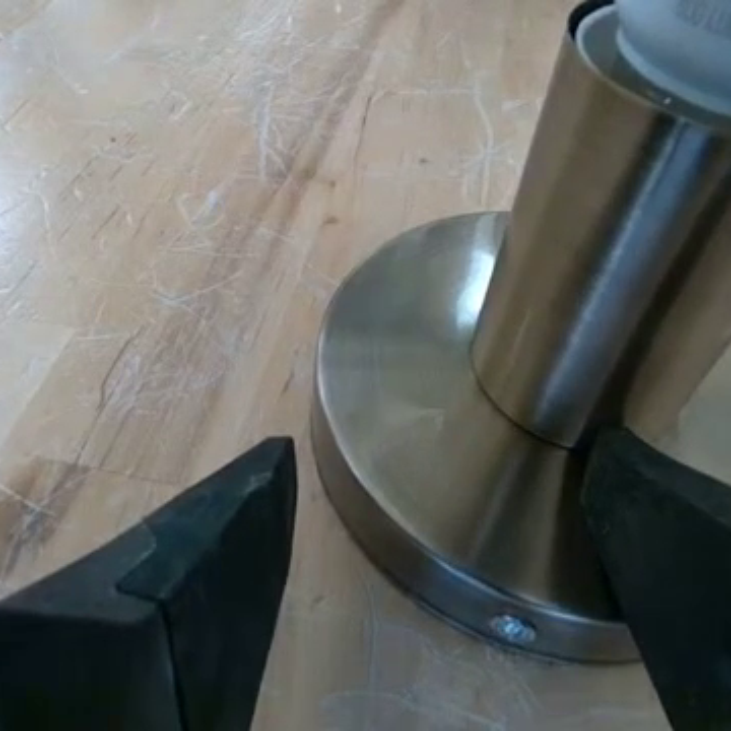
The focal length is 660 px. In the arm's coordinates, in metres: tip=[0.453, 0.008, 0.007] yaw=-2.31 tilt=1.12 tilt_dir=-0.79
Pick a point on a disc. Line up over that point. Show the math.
Disc: at (453, 488)
Spot straight below the gripper: (442, 480)
Error right in the picture: about 0.002 m
Error up in the picture: about -0.002 m
Picture right, in the arm's axes = (cos(yaw), sin(yaw)) = (cos(-2.31), sin(-2.31)) = (-0.674, -0.739)
Picture up, in the arm's axes = (-sin(yaw), cos(yaw)) = (0.739, -0.674)
Move = error right * picture right + error up * picture up = 0.002 * (-0.674, -0.739) + (-0.002) * (0.739, -0.674) = (-0.003, 0.000) m
New position = tip + move = (0.453, 0.008) + (-0.003, 0.000) = (0.450, 0.008) m
Length of the move = sqrt((-0.003)^2 + 0.000^2) = 0.003 m
Lined up already (within 0.02 m)? 0.003 < 0.02, so yes
